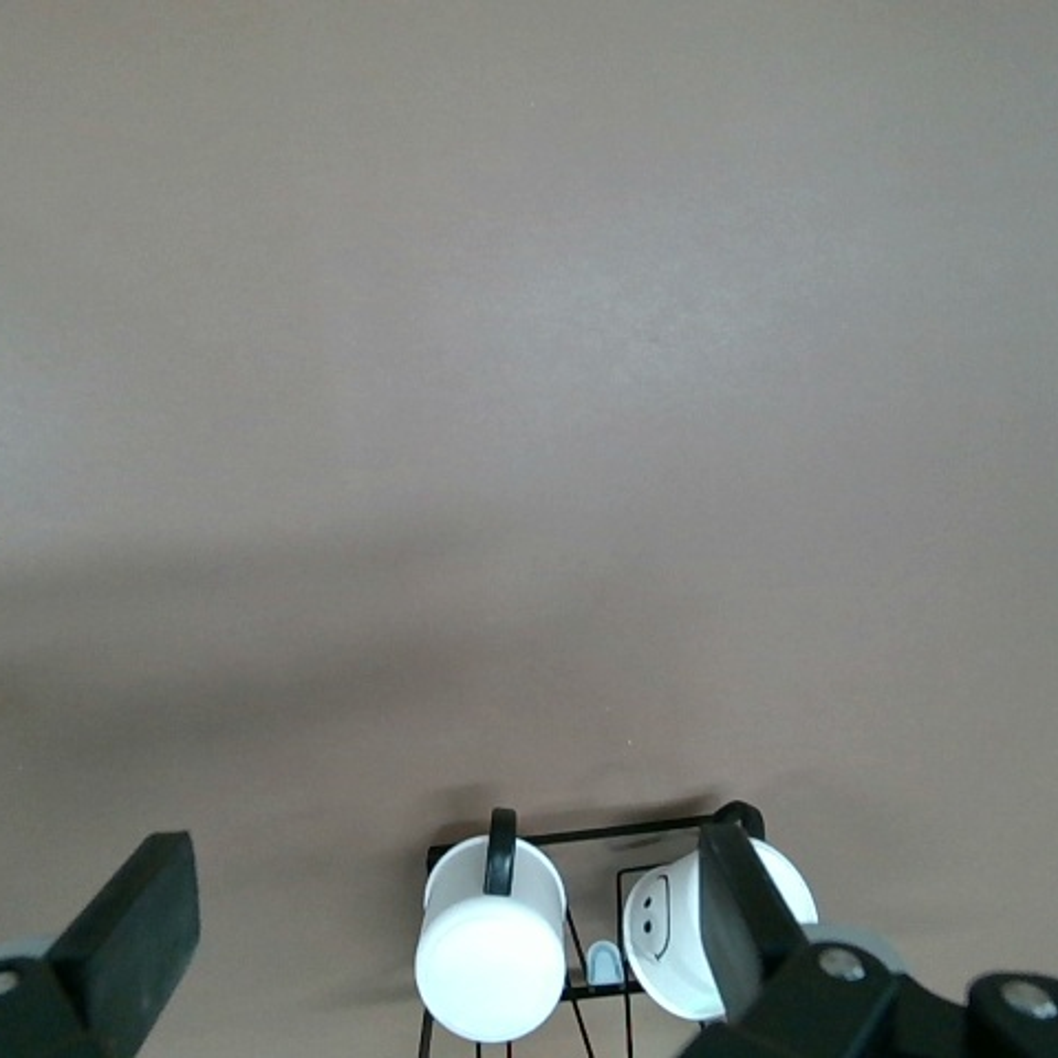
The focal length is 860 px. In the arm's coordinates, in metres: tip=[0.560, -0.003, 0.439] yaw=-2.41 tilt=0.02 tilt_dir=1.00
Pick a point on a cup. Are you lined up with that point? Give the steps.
Cup: pixel (492, 968)
Spot straight below the gripper: (495, 541)
Gap right in the image ≈ -0.003 m
Gap up in the image ≈ -0.227 m
Image right, in the arm's axes = (cos(yaw), sin(yaw)) = (cos(-2.41), sin(-2.41)) = (-0.744, -0.668)
Image up, in the arm's axes = (-sin(yaw), cos(yaw)) = (0.668, -0.744)
Move = gap right × image right + gap up × image up = -0.003 × (-0.744, -0.668) + (-0.227) × (0.668, -0.744) = (-0.149, 0.171) m
Goal = tip + move = (0.560, -0.003) + (-0.149, 0.171) = (0.411, 0.168) m
Distance to move = √((-0.149)² + 0.171²) = 0.227 m
Lined up (within 0.02 m)? 0.227 ≥ 0.02, so no
